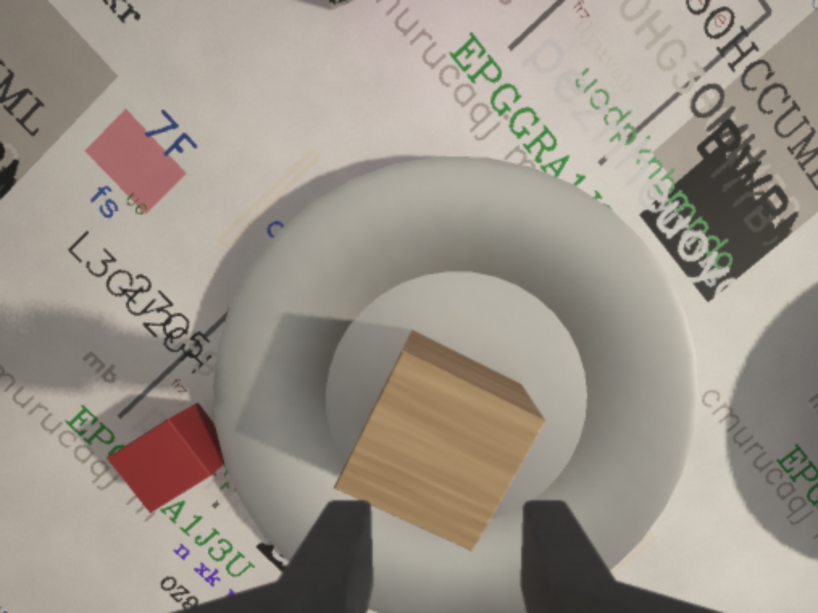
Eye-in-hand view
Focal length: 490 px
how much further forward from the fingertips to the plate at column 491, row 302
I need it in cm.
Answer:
10 centimeters
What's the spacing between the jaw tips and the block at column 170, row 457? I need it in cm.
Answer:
13 centimeters
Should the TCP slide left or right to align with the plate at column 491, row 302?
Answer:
right
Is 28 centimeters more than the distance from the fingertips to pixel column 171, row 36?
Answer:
yep
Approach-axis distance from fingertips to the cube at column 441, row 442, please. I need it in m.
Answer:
0.05 meters
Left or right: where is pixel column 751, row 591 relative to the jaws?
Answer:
right
